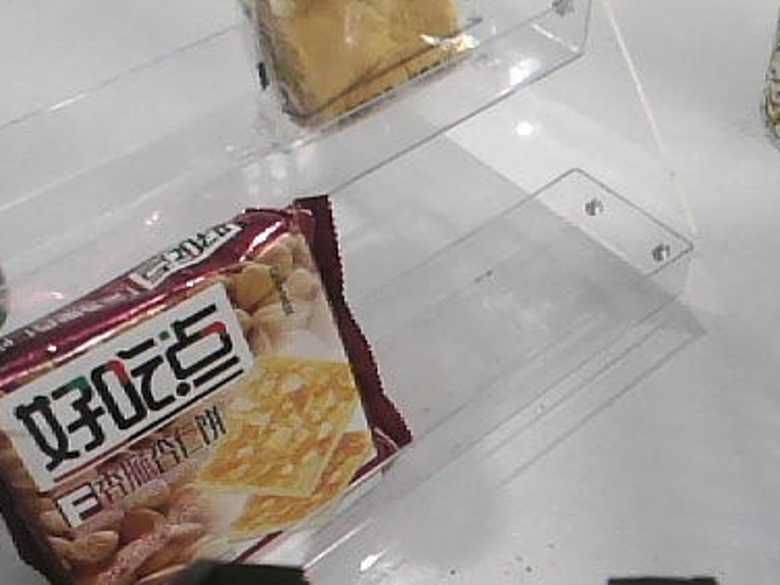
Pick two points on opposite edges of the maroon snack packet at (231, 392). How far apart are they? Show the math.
Real size ≈ 13.4 cm
Opposite edges: (2, 514), (356, 327)
Apparent size = sqrt((356 - 2)^2 + (514 - 327)^2) = 400 px
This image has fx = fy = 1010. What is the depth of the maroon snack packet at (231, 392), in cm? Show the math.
Depth = focal length * real size / apparent size = 1010 * 13.4 / 400 = 33.8 cm
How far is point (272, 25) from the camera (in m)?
0.369
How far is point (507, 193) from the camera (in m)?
0.548
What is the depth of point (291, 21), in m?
0.367
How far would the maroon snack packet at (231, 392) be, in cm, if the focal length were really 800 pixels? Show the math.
Depth = focal length * real size / apparent size = 800 * 13.4 / 400 = 26.8 cm
